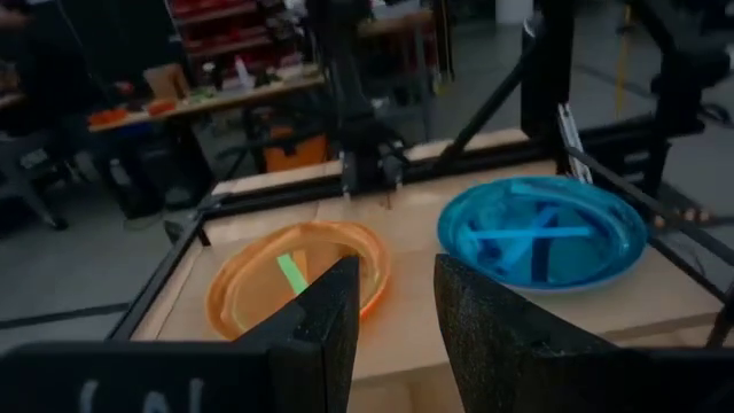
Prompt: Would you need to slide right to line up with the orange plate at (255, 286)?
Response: No

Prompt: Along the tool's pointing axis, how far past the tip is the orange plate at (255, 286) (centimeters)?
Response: 19

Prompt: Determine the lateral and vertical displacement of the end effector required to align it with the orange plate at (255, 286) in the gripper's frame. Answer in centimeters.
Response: 11 to the left; 12 down

